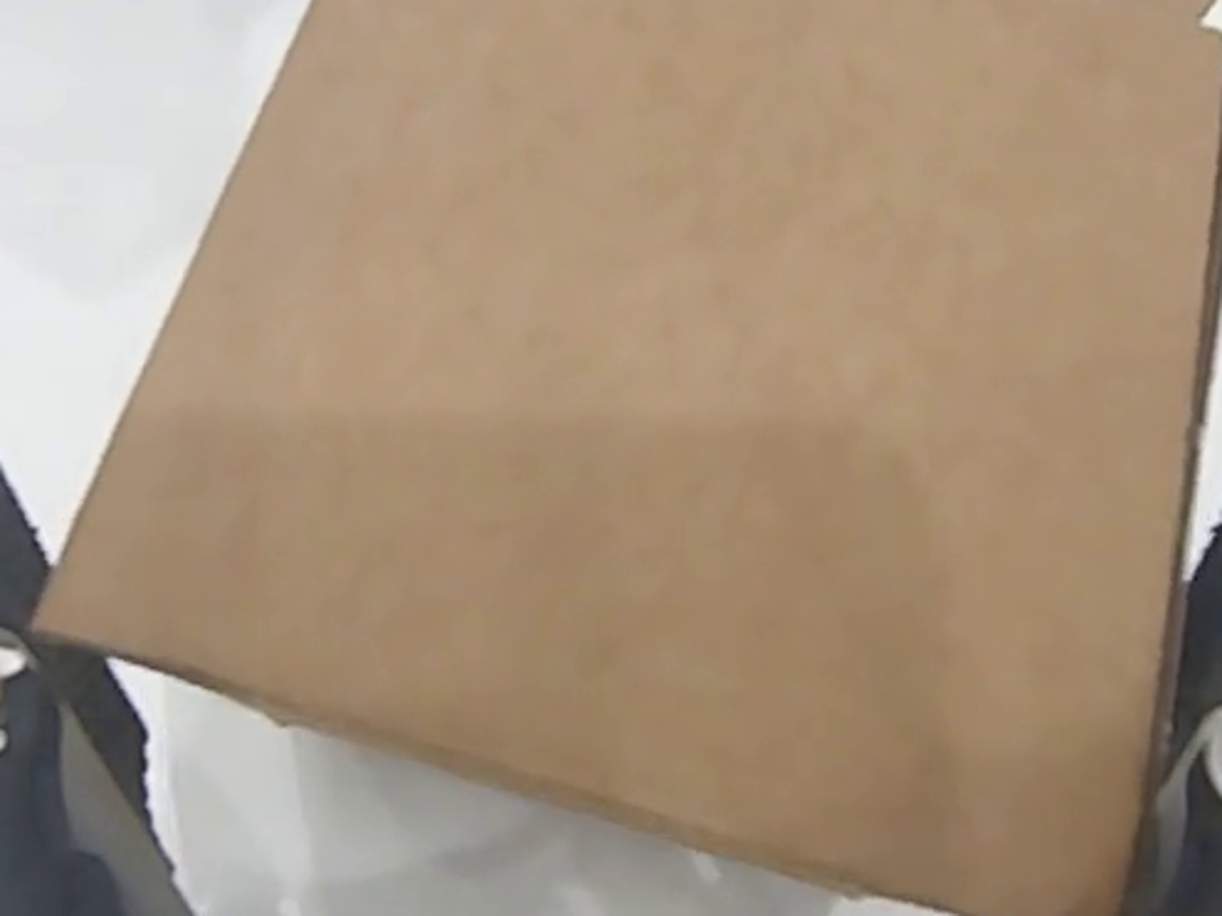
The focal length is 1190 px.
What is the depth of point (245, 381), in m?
0.09
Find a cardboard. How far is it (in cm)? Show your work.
Location: (680, 376)
Endpoints: (230, 180), (1199, 436)
Apparent span = √((1199 - 230)² + (436 - 180)²) = 1002 px
Actual span ≈ 8.4 cm
Distance from the camera = focal length × actual span / apparent span = 1190 × 8.4 / 1002 = 10.0 cm
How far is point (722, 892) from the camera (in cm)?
15.6
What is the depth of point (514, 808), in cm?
15.9
